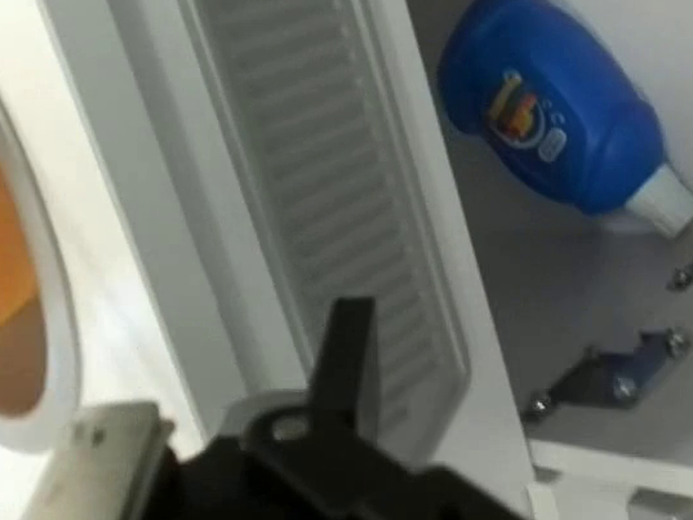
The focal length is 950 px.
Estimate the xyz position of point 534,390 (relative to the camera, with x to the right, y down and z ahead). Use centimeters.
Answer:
(5.8, 4.0, 28.8)

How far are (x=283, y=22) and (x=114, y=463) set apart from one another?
0.105 meters

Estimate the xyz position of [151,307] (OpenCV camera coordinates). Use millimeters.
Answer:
(-35, 9, 177)

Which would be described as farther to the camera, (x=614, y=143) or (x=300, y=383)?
(x=614, y=143)

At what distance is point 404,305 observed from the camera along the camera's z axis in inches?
8.43

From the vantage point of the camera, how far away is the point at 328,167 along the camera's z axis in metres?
0.197

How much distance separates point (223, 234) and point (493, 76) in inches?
9.00

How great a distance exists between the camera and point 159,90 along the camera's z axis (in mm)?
172

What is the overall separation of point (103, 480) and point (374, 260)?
0.106 m

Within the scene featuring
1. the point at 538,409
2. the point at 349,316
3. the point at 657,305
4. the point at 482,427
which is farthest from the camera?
the point at 657,305

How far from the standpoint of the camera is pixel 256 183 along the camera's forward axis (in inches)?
7.30

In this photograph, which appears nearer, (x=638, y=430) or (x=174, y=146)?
(x=174, y=146)

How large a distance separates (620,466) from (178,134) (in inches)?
5.73

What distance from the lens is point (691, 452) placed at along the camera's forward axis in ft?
0.764

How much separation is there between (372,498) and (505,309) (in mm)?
270

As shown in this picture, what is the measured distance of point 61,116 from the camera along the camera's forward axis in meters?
0.170

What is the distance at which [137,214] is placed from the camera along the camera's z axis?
172mm

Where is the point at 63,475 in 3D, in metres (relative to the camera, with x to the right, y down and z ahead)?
(-0.031, 0.024, 0.111)

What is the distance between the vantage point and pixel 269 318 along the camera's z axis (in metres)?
0.191

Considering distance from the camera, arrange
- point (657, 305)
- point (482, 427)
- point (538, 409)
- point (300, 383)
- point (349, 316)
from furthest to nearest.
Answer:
point (657, 305) → point (538, 409) → point (482, 427) → point (300, 383) → point (349, 316)

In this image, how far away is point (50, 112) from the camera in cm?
17.3

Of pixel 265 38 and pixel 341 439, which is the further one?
pixel 265 38
